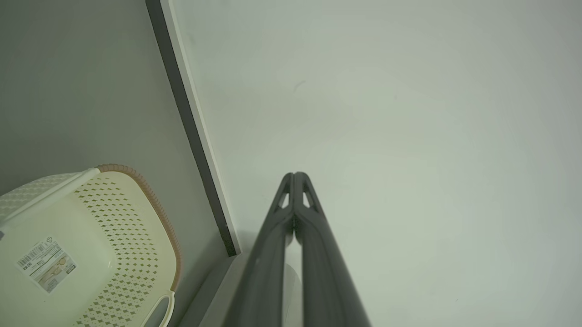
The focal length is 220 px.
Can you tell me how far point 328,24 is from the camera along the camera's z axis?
1.174ft
